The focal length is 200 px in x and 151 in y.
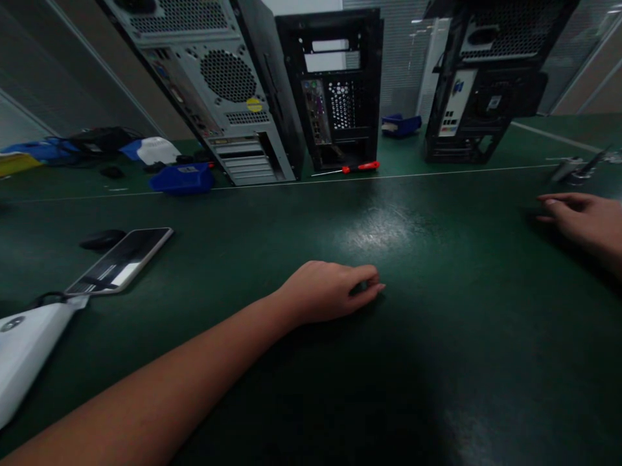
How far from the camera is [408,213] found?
0.378 m

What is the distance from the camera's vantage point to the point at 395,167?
0.568 m

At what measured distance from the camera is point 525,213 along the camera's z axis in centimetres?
31.7

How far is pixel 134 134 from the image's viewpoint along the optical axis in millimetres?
1087

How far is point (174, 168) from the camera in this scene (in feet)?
2.109

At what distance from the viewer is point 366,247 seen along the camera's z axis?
32.2 centimetres

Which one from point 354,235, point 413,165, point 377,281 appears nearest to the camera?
point 377,281

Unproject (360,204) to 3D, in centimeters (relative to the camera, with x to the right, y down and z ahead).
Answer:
(11.1, -8.5, 43.5)

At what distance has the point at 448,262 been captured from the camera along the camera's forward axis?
268 millimetres

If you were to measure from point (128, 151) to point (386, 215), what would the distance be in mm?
1026

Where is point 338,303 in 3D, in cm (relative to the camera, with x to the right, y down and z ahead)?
(3.1, 10.1, 21.5)

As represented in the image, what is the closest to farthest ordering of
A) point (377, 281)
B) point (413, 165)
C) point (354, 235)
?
1. point (377, 281)
2. point (354, 235)
3. point (413, 165)

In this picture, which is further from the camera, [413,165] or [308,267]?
[413,165]

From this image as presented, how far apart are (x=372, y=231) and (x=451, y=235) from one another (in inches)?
5.36

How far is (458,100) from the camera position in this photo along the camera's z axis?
400 mm

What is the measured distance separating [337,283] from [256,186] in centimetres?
48.9

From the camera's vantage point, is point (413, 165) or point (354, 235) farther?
point (413, 165)

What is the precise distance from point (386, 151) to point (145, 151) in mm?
841

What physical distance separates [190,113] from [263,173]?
190mm

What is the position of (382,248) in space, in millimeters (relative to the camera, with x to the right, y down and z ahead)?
(116, 34, 313)

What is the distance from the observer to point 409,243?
310 millimetres

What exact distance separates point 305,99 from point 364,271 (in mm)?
505

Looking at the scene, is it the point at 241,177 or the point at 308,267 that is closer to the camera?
the point at 308,267
